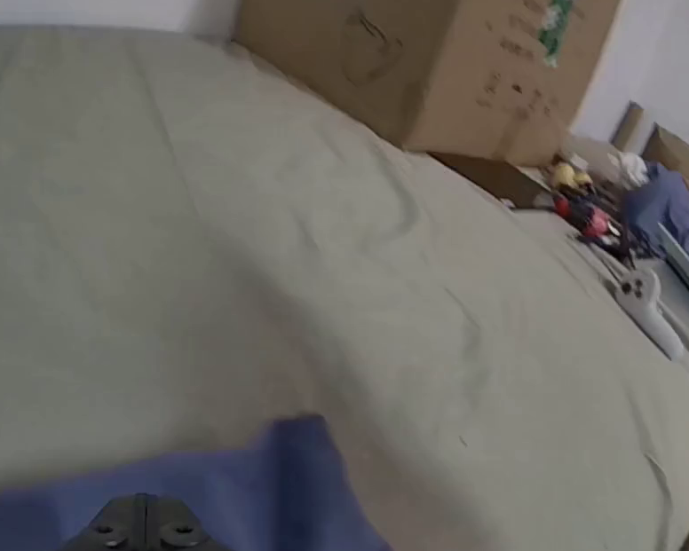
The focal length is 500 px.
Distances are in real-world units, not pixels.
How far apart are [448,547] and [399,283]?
0.231m

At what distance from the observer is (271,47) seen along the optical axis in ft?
3.287

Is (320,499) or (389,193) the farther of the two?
(389,193)

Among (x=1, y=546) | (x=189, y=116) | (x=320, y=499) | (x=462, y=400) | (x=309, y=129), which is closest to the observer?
(x=1, y=546)

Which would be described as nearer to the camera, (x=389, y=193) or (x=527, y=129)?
(x=389, y=193)

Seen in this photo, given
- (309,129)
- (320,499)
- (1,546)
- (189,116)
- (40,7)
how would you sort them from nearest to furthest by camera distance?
(1,546) → (320,499) → (189,116) → (309,129) → (40,7)

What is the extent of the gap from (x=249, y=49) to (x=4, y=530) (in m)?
1.107

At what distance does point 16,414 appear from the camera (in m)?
0.196

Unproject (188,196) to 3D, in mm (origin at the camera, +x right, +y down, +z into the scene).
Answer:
(-133, -70, 420)

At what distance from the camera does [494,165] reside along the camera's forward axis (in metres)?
0.931

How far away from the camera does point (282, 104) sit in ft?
2.462

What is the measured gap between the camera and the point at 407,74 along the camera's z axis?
76.2 cm

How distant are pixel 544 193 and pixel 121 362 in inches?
33.54

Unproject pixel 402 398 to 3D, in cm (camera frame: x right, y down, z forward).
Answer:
(4.1, 7.9, 32.8)

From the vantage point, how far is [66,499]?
0.178 metres

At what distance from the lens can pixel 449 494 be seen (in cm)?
28.2

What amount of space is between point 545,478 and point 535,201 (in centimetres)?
60.3

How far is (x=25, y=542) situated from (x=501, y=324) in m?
0.412

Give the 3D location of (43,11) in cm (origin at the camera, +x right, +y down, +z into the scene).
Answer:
(-56.1, -55.4, 79.7)

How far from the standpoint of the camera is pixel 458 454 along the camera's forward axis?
0.309 metres

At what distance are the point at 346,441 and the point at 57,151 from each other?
1.175 ft

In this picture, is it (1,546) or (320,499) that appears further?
(320,499)

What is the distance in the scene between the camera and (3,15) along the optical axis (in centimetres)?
74.4
